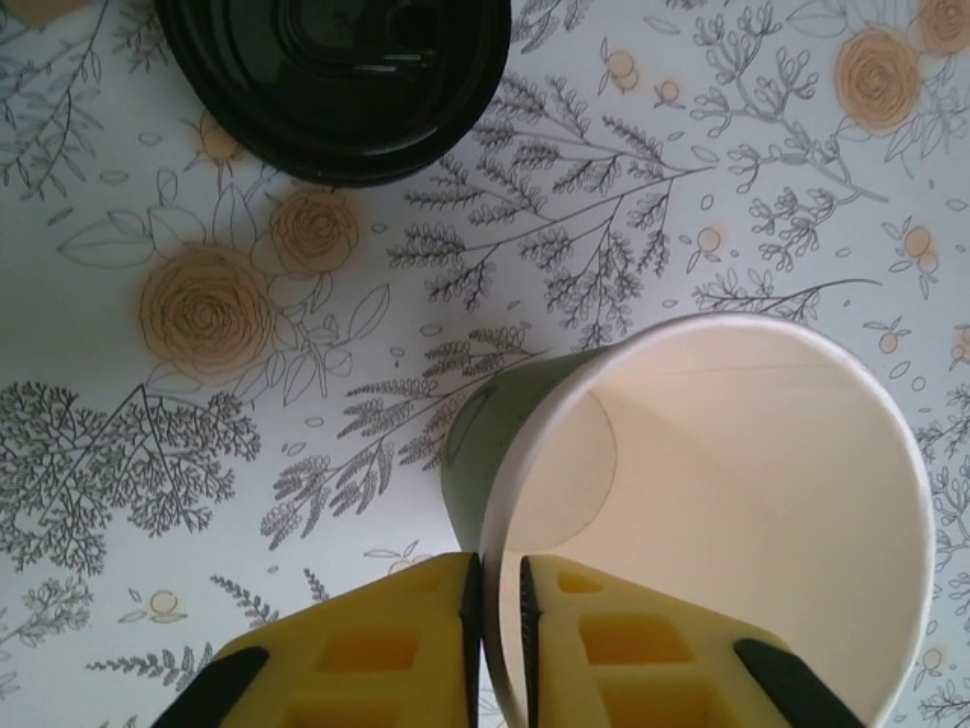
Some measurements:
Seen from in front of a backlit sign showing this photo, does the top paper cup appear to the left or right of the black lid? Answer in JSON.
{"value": "right"}
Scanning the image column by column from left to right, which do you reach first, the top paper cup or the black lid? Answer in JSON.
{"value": "the black lid"}
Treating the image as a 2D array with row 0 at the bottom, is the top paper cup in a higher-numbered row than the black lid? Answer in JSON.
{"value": "no"}
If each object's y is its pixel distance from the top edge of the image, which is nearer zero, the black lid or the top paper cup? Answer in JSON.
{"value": "the black lid"}
